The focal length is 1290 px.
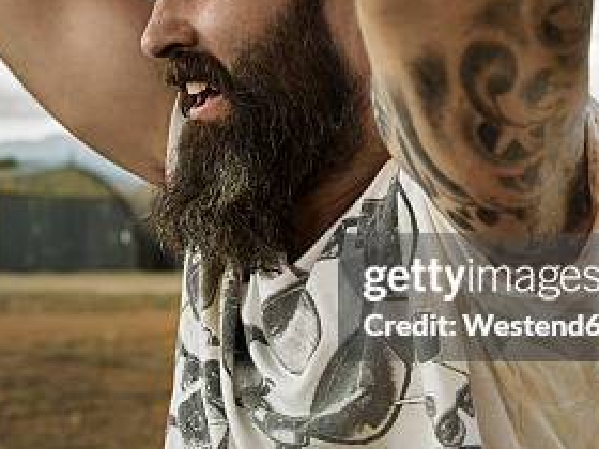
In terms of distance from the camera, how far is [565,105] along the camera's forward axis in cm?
93

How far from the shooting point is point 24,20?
192 cm

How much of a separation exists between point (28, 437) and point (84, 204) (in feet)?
28.1

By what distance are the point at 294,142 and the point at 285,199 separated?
0.22 feet

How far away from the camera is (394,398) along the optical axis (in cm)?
128

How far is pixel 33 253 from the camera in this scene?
69.6 feet

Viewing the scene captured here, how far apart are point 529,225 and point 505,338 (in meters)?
0.21

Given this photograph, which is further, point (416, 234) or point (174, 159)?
point (174, 159)

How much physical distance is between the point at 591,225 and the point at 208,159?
582 millimetres

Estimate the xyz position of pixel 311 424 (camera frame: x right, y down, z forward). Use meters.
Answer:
(0.01, 0.20, 1.34)

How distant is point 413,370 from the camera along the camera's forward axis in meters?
1.27

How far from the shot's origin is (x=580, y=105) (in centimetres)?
94

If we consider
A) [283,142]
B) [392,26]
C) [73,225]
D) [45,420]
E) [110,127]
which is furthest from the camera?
[73,225]

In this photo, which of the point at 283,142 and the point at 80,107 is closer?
the point at 283,142

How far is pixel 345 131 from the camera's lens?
1.49 meters

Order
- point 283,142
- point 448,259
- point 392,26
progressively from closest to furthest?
1. point 392,26
2. point 448,259
3. point 283,142

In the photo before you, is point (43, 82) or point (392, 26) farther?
point (43, 82)

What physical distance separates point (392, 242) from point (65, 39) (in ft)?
2.61

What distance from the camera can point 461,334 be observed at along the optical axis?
118 centimetres

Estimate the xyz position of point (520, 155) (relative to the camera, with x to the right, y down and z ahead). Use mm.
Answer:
(159, -50, 941)

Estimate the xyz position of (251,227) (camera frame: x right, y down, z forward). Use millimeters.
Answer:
(-54, 3, 1456)

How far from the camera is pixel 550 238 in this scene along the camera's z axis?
102 centimetres

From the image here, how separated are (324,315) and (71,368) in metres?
14.9
